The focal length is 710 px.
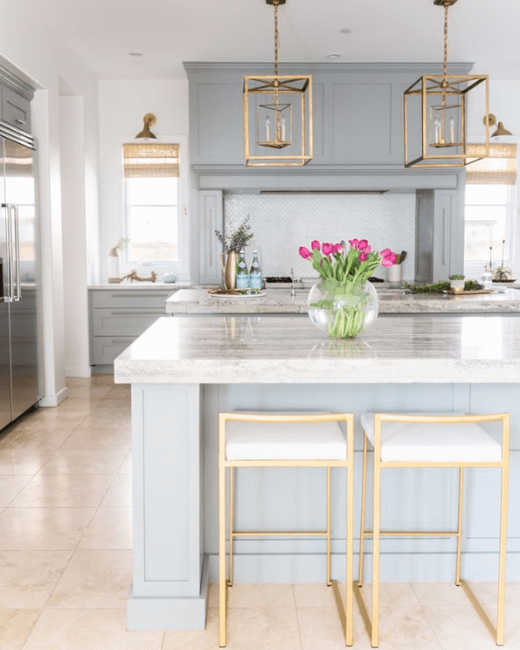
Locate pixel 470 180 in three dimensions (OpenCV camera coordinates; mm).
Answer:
(2164, -1486, 7293)

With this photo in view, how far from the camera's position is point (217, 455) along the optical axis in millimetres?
2543

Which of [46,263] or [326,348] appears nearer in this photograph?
[326,348]

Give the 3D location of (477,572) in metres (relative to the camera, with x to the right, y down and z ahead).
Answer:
(0.80, 0.91, 2.60)

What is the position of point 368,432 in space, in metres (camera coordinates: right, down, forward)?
(0.35, 0.34, 2.25)

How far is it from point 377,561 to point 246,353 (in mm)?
752

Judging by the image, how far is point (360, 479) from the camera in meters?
2.60

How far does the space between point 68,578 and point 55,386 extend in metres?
3.02

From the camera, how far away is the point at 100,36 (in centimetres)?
564

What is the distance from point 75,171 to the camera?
6441 millimetres

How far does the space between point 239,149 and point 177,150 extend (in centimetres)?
103

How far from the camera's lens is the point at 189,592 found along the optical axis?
230cm

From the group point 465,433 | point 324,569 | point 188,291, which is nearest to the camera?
point 465,433

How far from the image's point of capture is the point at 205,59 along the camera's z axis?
6.24 metres

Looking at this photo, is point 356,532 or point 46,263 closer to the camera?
point 356,532

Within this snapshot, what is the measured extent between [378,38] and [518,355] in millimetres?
4239

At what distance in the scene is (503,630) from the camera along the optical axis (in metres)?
2.20

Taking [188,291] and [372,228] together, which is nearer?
[188,291]

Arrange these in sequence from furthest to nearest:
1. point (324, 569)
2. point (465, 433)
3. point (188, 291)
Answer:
point (188, 291) > point (324, 569) > point (465, 433)

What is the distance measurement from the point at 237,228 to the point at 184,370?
5.03m

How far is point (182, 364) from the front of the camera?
7.02 ft

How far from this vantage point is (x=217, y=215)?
21.6ft

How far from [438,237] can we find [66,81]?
3.57m
